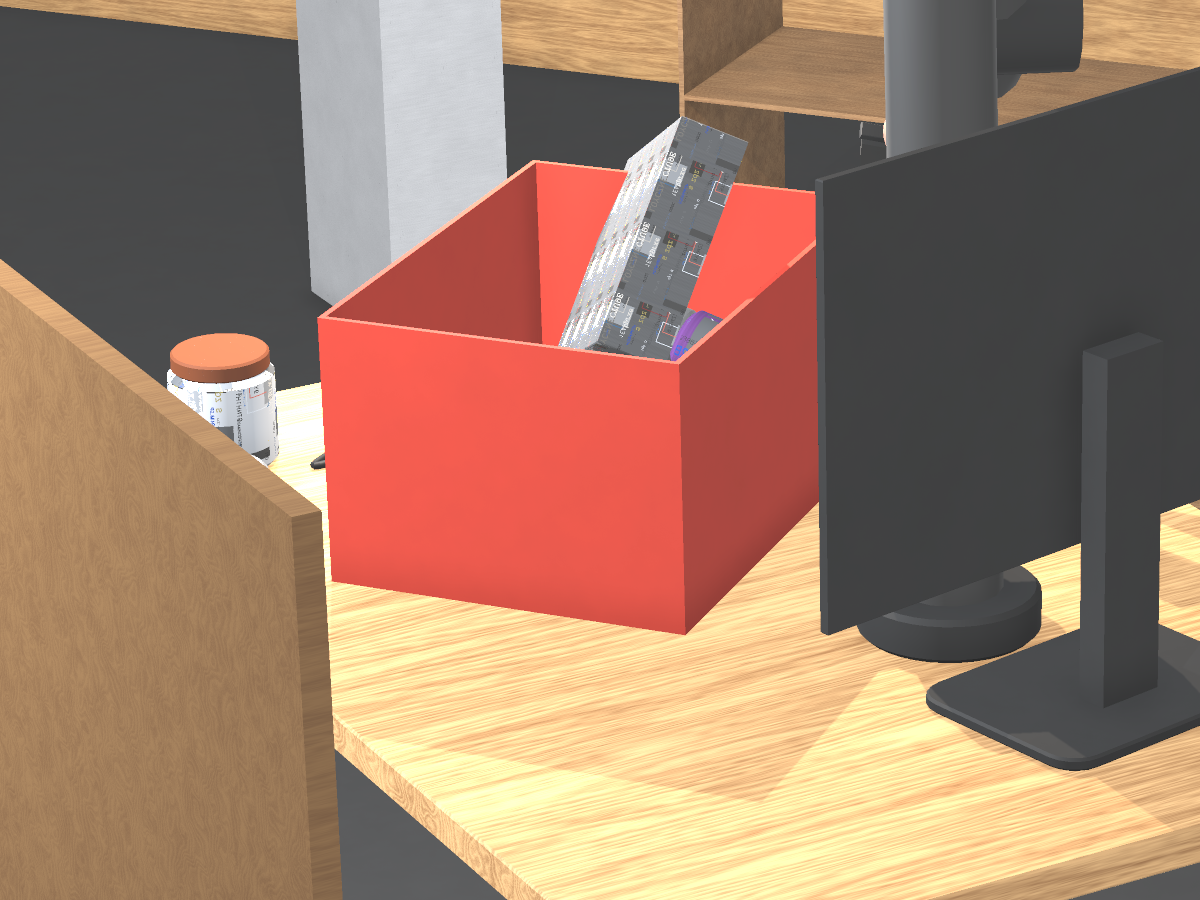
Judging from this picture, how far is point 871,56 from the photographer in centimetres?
519.6

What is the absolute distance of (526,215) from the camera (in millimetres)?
3990

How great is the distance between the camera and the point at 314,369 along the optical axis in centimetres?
652.4

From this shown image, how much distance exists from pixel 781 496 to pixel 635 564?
0.204 m

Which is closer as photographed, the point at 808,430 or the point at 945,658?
the point at 945,658

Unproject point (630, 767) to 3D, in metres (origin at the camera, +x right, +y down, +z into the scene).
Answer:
(0.022, 0.227, 3.419)

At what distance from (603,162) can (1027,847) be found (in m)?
4.100

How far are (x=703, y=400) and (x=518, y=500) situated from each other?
0.542ft

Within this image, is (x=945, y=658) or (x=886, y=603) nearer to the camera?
(x=886, y=603)

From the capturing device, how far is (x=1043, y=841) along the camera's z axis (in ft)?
10.801

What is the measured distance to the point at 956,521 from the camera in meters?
3.352

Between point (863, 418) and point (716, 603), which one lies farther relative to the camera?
point (716, 603)

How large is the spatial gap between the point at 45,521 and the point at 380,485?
463 millimetres

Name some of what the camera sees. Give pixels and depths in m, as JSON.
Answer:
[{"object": "box", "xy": [655, 242], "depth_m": 3.722}, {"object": "monitor", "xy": [1021, 401], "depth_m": 3.359}]

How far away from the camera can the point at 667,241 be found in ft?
12.217

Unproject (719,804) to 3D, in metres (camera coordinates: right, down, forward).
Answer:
(0.084, 0.249, 3.360)

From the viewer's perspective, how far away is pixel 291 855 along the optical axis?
2.986 metres

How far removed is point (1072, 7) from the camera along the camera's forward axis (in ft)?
11.738
